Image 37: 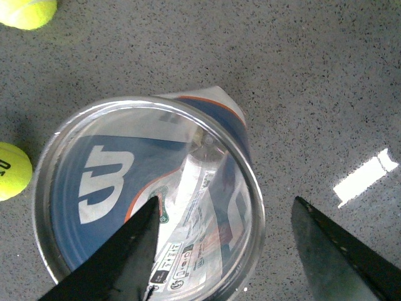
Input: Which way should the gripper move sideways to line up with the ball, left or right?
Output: left
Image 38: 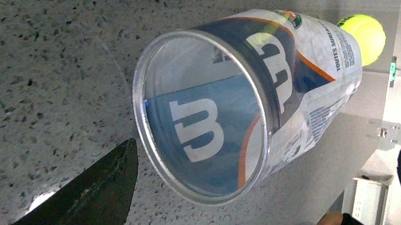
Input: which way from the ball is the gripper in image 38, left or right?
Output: left
